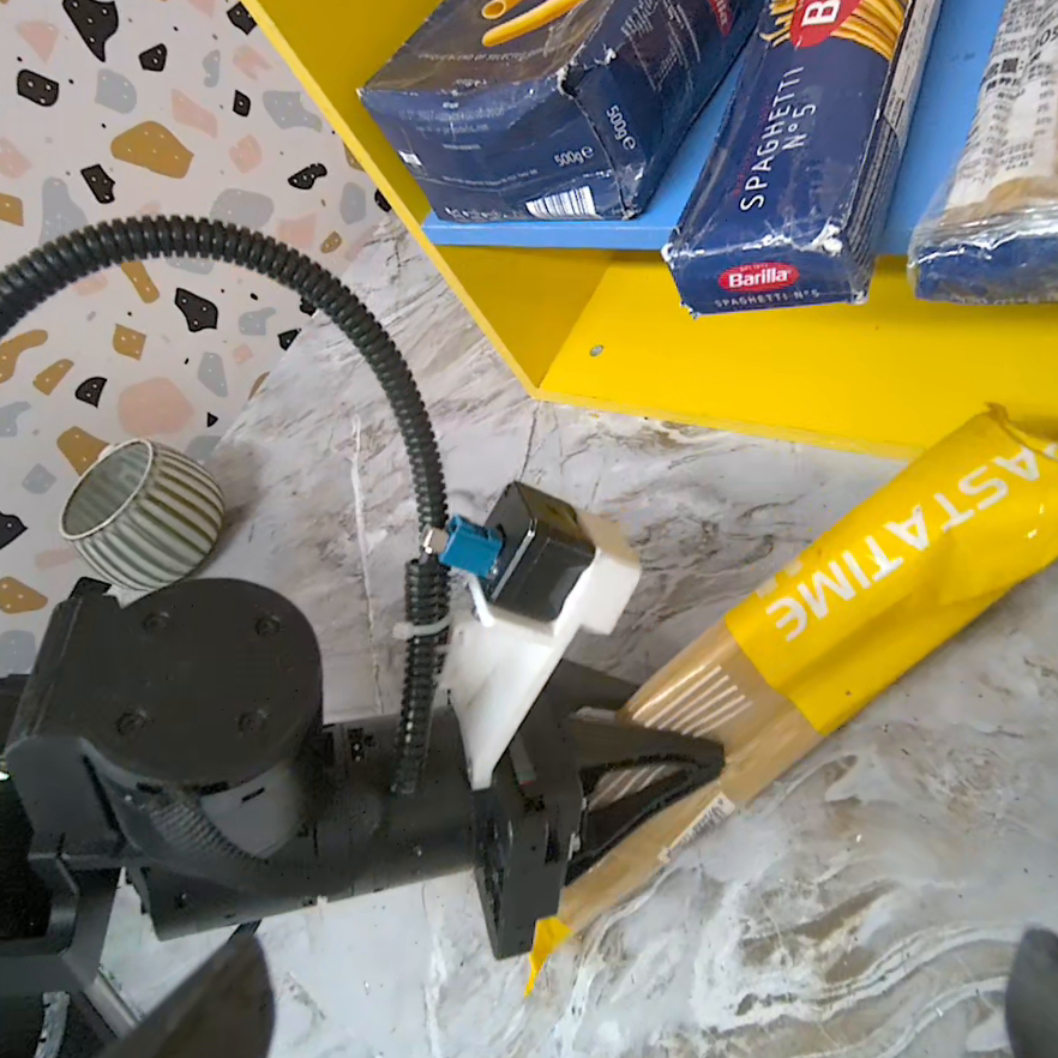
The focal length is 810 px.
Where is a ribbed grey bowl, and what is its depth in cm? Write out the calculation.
Location: (143, 514)
Opposite edges: (83, 476), (205, 557)
Size in pixels = √((205 - 83)² + (557 - 476)²) = 146 px
Physical size ≈ 11.2 cm
Distance = focal length × physical size / size in pixels = 810 × 11.2 / 146 = 62.1 cm
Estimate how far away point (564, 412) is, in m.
0.543
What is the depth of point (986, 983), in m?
0.288
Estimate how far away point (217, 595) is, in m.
0.222
